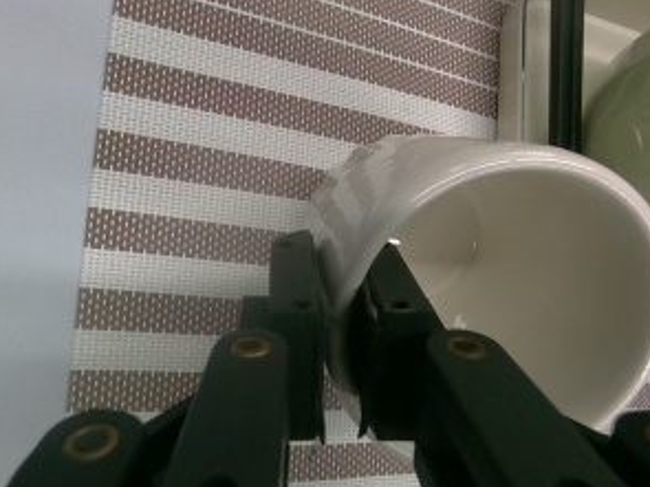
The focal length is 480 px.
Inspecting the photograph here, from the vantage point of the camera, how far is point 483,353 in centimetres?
7.3

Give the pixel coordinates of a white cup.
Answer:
[521, 265]

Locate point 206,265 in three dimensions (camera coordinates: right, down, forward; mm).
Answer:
(-37, 7, 143)

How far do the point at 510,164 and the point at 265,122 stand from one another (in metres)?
0.086

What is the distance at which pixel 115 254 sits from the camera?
132 millimetres

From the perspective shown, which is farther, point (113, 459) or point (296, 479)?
point (296, 479)

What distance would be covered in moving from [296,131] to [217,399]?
0.371 feet

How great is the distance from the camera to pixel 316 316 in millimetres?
79

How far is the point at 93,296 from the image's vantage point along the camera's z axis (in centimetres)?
12.9

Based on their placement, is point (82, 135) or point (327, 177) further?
point (327, 177)

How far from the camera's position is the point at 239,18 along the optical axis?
15.1cm

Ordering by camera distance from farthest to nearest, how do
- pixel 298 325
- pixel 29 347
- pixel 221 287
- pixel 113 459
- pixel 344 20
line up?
pixel 344 20
pixel 221 287
pixel 29 347
pixel 298 325
pixel 113 459

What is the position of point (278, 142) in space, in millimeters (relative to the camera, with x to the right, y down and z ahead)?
(-15, -33, 155)

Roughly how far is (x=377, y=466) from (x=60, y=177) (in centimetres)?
13.8

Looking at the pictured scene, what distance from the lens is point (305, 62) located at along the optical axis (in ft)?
0.525

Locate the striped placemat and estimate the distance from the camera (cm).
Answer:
[256,120], 15.2 cm

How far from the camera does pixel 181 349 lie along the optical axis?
0.139 m

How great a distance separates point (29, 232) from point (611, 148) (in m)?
0.183

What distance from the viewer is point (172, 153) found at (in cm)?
14.0
